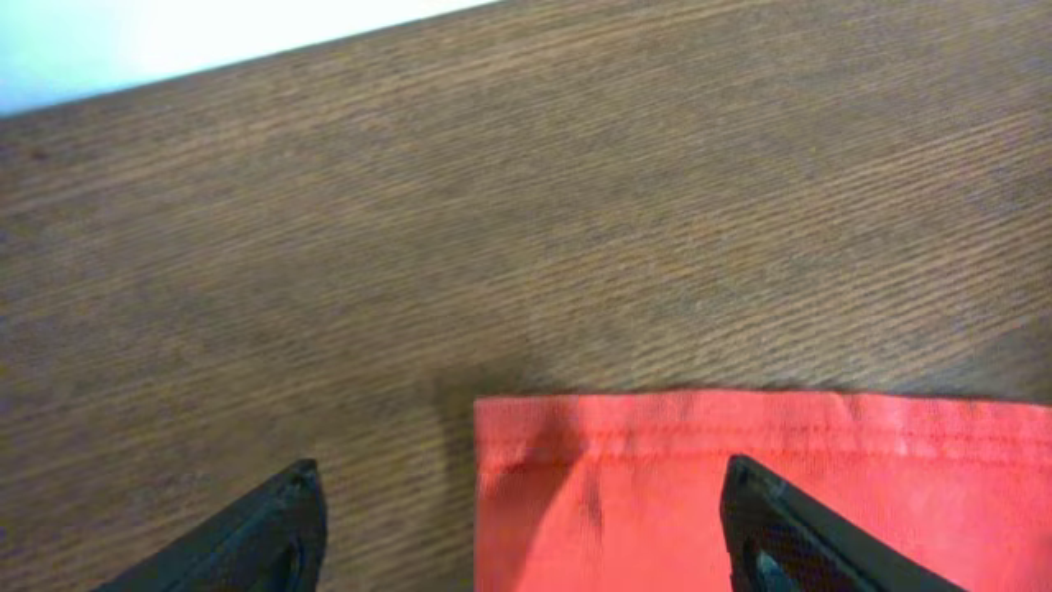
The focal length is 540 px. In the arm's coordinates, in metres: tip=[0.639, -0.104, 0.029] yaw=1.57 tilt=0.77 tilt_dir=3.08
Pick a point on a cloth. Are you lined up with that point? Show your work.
Cloth: at (600, 466)
Where the gripper would land if lowered straight down: (515, 482)
Error right in the picture ≈ 0.021 m
Error up in the picture ≈ 0.004 m
Picture right, in the arm's axes = (cos(yaw), sin(yaw)) = (cos(1.57), sin(1.57)) = (0.001, 1.000)
Picture up, in the arm's axes = (-sin(yaw), cos(yaw)) = (-1.000, 0.001)
Move = error right × picture right + error up × picture up = 0.021 × (0.001, 1.000) + 0.004 × (-1.000, 0.001) = (-0.004, 0.021) m
Goal = tip + move = (0.639, -0.104) + (-0.004, 0.021) = (0.635, -0.083) m
Length of the move = √((-0.004)² + 0.021²) = 0.021 m
Lined up (within 0.02 m)? 0.021 ≥ 0.02, so no
